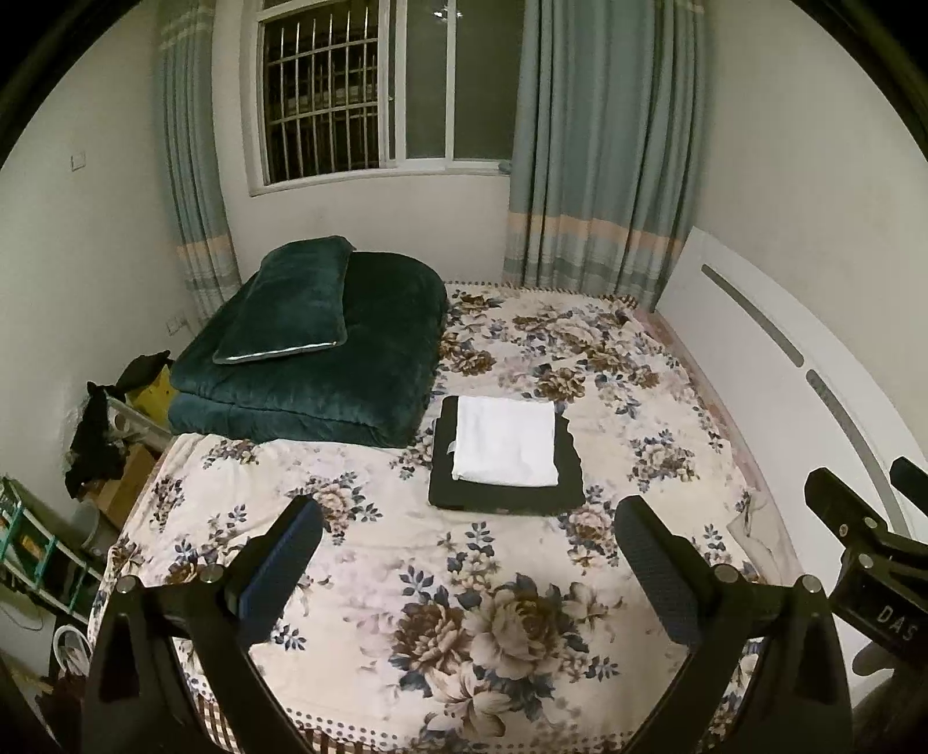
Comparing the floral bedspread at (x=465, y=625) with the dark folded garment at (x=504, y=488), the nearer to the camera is the floral bedspread.
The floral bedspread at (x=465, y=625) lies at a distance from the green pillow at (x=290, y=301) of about 93.3 centimeters.
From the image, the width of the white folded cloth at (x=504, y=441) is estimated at 19.8 centimeters.
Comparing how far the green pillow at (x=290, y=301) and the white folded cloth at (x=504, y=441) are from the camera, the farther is the green pillow.
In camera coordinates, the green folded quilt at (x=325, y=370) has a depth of 84.7 centimeters.
